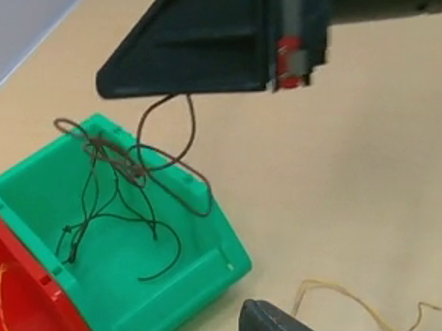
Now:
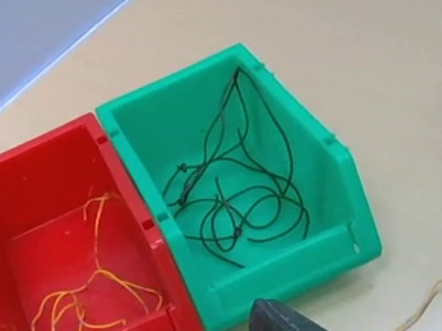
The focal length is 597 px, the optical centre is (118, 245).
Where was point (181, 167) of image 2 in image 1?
[66, 229]
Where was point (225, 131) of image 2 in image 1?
[99, 189]
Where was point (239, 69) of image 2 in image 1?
[101, 134]
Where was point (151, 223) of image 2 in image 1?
[48, 279]
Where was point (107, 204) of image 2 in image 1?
[5, 275]
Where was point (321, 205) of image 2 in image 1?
[193, 237]
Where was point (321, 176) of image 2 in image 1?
[188, 212]
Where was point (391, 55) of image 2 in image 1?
[226, 105]
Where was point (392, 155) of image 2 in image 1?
[245, 186]
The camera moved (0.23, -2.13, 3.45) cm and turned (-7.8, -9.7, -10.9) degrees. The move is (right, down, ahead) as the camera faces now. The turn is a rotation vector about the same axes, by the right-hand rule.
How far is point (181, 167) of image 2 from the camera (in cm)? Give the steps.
Match in image 1: (66, 229)
Lens distortion: small
With the camera's turn undone = (66, 229) rotated by (7.8, 9.7, 10.9) degrees = (179, 147)
Disparity in y = 147 - 167 = -20 px
Pixels from centre = 147 - 245 = -98 px
Depth = (focal length * move down - pixels from centre * move ahead) / disparity = (597 * (-2.13) - (-98) * 3.45) / (-20) = (-1271.61 - (-338.1)) / (-20) = -933.51 / (-20) = 46.7 cm
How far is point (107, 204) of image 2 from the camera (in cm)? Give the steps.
Match in image 1: (5, 275)
Lens distortion: small
With the camera's turn undone = (5, 275) rotated by (7.8, 9.7, 10.9) degrees = (111, 182)
Disparity in y = 182 - 204 = -22 px
Pixels from centre = 182 - 245 = -63 px
Depth = (focal length * move down - pixels from centre * move ahead) / disparity = (597 * (-2.13) - (-63) * 3.45) / (-22) = (-1271.61 - (-217.35)) / (-22) = -1054.26 / (-22) = 47.9 cm
